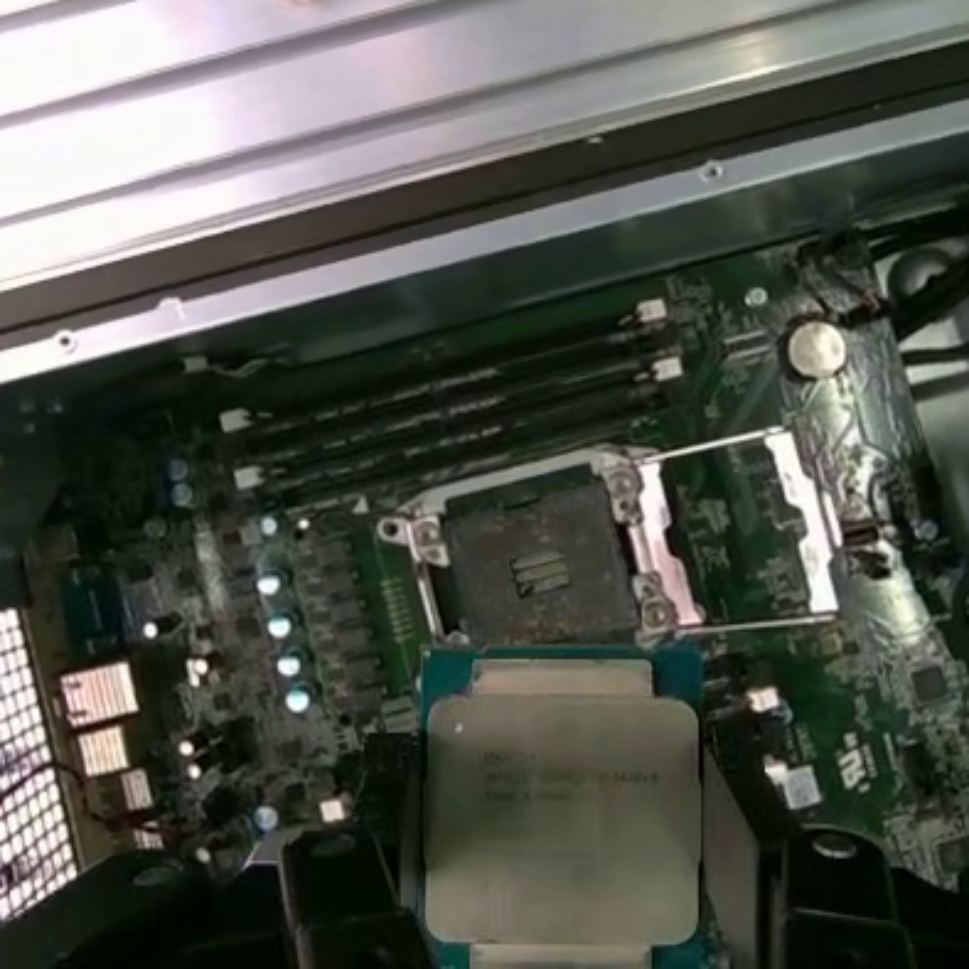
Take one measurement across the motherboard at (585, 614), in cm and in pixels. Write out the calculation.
True span: about 30.2 cm
Endpoints: (64, 709), (950, 549)
Apparent span = sqrt((950 - 64)^2 + (709 - 549)^2) = 900 px
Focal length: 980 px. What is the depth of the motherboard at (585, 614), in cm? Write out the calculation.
Distance from the camera = focal length * true span / apparent span = 980 * 30.2 / 900 = 32.9 cm
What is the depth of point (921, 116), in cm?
19.9
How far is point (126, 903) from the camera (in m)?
0.10
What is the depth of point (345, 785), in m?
0.34
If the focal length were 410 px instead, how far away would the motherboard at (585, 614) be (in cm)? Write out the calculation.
Distance from the camera = focal length * true span / apparent span = 410 * 30.2 / 900 = 13.8 cm
